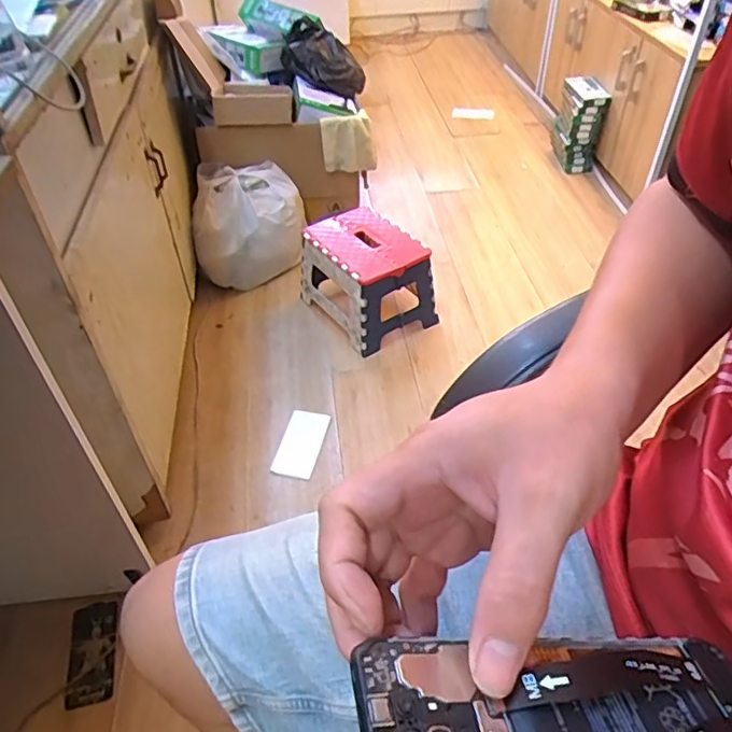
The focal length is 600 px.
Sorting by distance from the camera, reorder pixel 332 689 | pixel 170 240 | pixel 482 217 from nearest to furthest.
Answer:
pixel 332 689, pixel 170 240, pixel 482 217

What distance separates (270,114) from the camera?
1672 millimetres

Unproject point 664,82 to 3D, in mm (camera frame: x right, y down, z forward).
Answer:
(791, -751, 1593)

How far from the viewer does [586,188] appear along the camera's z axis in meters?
1.980

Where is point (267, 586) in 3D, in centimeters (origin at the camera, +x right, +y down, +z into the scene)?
(-7.2, 16.1, 44.0)

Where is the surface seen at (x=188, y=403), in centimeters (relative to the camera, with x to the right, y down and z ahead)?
(-38.0, 8.0, 129.2)

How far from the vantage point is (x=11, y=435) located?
29.53 inches

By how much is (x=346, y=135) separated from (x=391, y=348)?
63.0 centimetres

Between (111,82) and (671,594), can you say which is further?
(111,82)

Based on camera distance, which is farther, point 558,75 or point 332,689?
point 558,75

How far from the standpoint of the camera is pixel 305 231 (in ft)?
4.708

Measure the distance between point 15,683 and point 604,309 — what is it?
3.347 feet

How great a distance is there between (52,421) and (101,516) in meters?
0.196

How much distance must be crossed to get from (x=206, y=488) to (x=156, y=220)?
598 mm

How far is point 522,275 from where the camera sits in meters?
1.680

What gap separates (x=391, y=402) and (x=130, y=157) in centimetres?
71.2

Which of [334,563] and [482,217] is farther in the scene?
[482,217]

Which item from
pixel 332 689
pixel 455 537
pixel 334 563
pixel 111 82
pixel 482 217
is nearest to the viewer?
pixel 334 563

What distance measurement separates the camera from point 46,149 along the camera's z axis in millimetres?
762

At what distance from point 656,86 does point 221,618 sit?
175.2 cm

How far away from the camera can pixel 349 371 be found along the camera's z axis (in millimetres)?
1399

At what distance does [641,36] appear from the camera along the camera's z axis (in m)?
1.638

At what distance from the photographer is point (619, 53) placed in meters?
1.814
